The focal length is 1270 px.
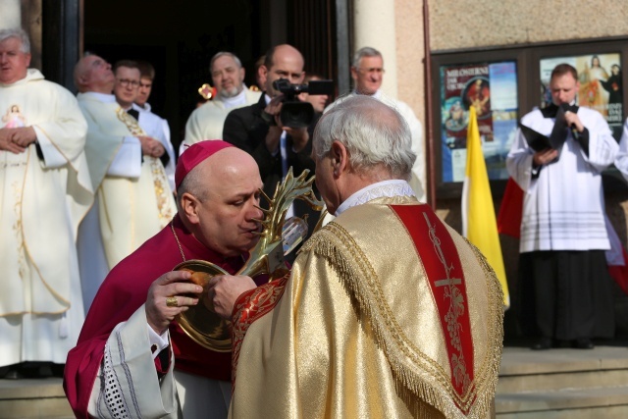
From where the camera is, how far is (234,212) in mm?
4000

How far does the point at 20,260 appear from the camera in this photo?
821 centimetres

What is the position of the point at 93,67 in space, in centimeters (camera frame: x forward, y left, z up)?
(930, 161, 104)

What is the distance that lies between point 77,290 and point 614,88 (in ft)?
16.3

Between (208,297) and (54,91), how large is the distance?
5.06 metres

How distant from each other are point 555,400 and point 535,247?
2.15 m

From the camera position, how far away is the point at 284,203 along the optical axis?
396 cm

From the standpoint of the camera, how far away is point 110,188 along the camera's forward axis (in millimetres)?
9258

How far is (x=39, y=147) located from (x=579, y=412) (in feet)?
12.6

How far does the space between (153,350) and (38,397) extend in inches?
151

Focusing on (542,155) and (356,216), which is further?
(542,155)

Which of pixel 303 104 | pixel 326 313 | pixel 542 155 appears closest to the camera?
pixel 326 313

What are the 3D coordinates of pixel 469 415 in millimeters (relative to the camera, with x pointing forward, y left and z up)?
(3477, -425, -563)

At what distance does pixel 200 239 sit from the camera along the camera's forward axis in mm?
4094

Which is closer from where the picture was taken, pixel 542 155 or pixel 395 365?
pixel 395 365

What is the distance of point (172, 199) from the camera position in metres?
9.58

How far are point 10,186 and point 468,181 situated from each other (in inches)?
150

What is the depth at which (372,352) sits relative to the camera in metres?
3.39

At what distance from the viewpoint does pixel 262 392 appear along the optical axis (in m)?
3.38

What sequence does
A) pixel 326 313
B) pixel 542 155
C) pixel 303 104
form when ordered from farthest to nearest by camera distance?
pixel 542 155 > pixel 303 104 > pixel 326 313

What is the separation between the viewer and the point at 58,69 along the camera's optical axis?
31.9ft

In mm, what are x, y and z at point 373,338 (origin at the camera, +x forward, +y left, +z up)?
(3393, -158, -343)

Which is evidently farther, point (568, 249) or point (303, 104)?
point (568, 249)
